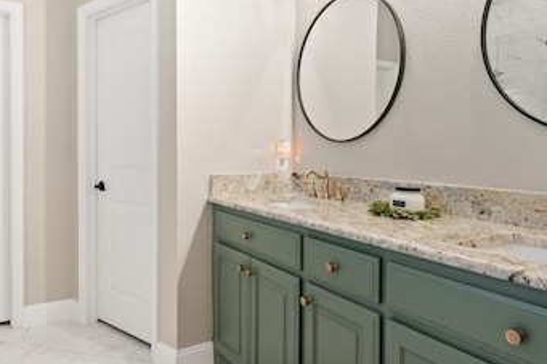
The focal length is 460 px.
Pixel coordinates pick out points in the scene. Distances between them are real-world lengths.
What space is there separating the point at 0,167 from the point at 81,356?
135cm

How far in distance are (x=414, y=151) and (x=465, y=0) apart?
652mm

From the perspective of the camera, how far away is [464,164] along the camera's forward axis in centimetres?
188

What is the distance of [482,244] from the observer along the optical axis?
1.51m

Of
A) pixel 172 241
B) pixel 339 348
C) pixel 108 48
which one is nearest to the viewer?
pixel 339 348

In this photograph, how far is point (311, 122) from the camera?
2.62 meters

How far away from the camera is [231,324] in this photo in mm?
2315

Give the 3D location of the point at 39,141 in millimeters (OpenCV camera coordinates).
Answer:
(-1615, -279, 3051)

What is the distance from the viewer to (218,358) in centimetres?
249

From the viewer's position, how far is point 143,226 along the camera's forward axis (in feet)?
9.15

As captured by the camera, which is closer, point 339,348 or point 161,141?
point 339,348

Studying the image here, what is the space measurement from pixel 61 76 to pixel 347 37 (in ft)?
6.58

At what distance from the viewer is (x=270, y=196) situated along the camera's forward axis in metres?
2.57

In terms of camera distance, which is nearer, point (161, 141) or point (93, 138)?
point (161, 141)

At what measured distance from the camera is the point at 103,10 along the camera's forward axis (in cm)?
285

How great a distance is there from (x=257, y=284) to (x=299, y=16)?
1.60 meters

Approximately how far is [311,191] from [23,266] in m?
2.01

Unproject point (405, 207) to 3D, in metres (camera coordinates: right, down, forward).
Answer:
(0.53, 0.10, 1.88)

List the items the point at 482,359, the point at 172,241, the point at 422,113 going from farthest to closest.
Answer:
the point at 172,241 > the point at 422,113 > the point at 482,359

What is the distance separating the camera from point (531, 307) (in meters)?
1.06

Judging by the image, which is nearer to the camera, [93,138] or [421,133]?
[421,133]

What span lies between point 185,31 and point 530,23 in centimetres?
156

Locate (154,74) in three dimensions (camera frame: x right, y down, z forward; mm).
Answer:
(-659, -596, 2456)
